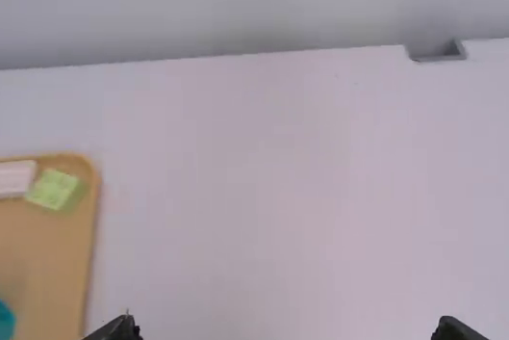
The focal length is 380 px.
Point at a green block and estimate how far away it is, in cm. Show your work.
Location: (56, 191)
Endpoints: (34, 182), (79, 199)
Span in pixels = sqrt((79 - 34)^2 + (199 - 182)^2) = 48 px
Actual span: about 3.7 cm
Depth = focal length * actual span / span in pixels = 380 * 3.7 / 48 = 29.3 cm
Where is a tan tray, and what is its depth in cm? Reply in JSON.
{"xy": [28, 251], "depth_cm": 29.6}
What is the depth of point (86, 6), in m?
0.37
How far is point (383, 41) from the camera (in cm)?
44.9
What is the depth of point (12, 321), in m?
0.27
